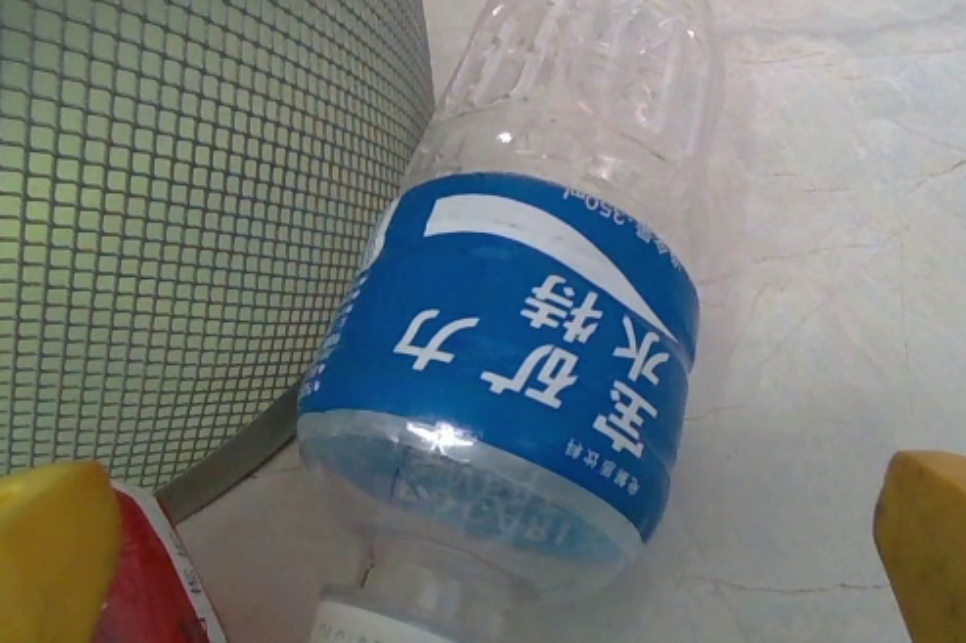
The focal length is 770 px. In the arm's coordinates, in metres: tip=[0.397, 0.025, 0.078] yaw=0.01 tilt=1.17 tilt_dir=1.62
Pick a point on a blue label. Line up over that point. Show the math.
Blue label: pixel (517, 315)
Where the gripper would land: (509, 545)
Gap right in the picture: about 0.003 m
Gap up in the picture: about 0.028 m
Picture right, in the arm's axes = (cos(yaw), sin(yaw)) = (cos(0.01), sin(0.01)) = (1.000, 0.010)
Picture up, in the arm's axes = (-sin(yaw), cos(yaw)) = (-0.010, 1.000)
Move = gap right * picture right + gap up * picture up = 0.003 * (1.000, 0.010) + 0.028 * (-0.010, 1.000) = (0.003, 0.028) m
Target = tip + move = (0.397, 0.025) + (0.003, 0.028) = (0.400, 0.053) m
Distance to move = sqrt(0.003^2 + 0.028^2) = 0.028 m
Lined up before the move (within 0.02 m)? 0.028 >= 0.02, so no
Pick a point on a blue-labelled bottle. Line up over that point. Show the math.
Blue-labelled bottle: pixel (495, 393)
Where the gripper would land: (509, 545)
Gap right in the picture: about -0.001 m
Gap up in the picture: about 0.017 m
Picture right, in the arm's axes = (cos(yaw), sin(yaw)) = (cos(0.01), sin(0.01)) = (1.000, 0.010)
Picture up, in the arm's axes = (-sin(yaw), cos(yaw)) = (-0.010, 1.000)
Move = gap right * picture right + gap up * picture up = -0.001 * (1.000, 0.010) + 0.017 * (-0.010, 1.000) = (-0.001, 0.017) m
Target = tip + move = (0.397, 0.025) + (-0.001, 0.017) = (0.396, 0.042) m
Distance to move = sqrt((-0.001)^2 + 0.017^2) = 0.017 m
Lined up before the move (within 0.02 m)? 0.017 < 0.02, so yes
